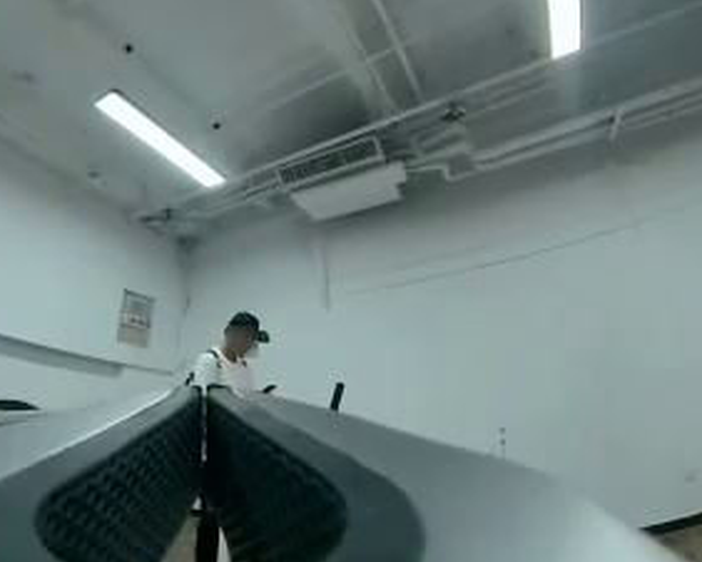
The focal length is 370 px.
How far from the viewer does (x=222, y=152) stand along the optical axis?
3.182 meters

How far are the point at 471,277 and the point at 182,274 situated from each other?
3.014 meters

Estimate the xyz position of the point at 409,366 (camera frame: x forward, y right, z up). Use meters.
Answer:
(3.214, 0.477, -0.685)

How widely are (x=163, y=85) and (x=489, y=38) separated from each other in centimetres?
257.8

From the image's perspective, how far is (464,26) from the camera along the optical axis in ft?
8.298

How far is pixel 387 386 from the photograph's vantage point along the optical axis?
3.233 m

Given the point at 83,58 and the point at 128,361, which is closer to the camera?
the point at 83,58

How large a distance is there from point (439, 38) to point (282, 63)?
122.3 centimetres

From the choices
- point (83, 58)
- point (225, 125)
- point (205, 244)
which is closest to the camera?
point (83, 58)

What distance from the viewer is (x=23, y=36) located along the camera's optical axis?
4.883 feet

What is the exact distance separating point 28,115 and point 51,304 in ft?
5.413

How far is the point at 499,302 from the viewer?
10.141ft

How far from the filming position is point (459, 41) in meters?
2.649

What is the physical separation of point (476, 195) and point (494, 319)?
1.026 m

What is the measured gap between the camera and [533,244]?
120.82 inches

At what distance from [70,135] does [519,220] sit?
12.701 ft

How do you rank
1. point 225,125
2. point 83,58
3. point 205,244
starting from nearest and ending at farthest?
point 83,58 → point 225,125 → point 205,244

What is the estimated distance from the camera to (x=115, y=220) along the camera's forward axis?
10.507 feet

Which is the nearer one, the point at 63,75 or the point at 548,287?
the point at 63,75

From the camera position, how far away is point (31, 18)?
141.2 cm

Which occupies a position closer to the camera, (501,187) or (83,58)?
(83,58)

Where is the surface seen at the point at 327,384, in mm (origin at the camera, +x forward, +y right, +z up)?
(3381, -180, -897)

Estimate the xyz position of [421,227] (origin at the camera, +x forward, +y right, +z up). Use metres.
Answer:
(3.425, 0.626, 0.451)
